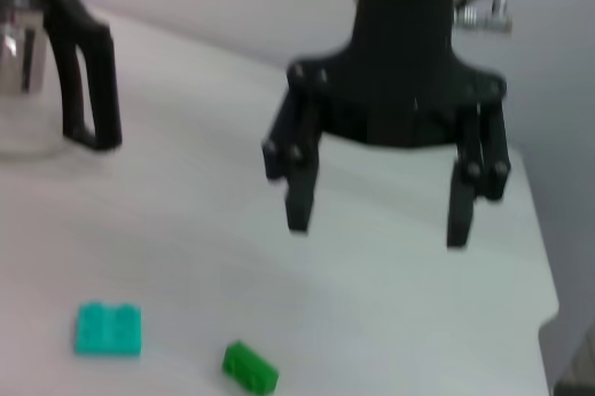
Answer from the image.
What width must the gripper clear to close on the green block at [249, 369]? Use a full sentence. The green block at [249, 369] measures 0.018 m across.
Estimate the real-world distance between the green block at [249, 369] and the teal block at [109, 329]. Use a full sentence. A straight line from the green block at [249, 369] to the teal block at [109, 329] would be 0.075 m long.
What is the real-world size of the green block at [249, 369] at its longest? Use a full sentence. The actual length of the green block at [249, 369] is close to 0.033 m.
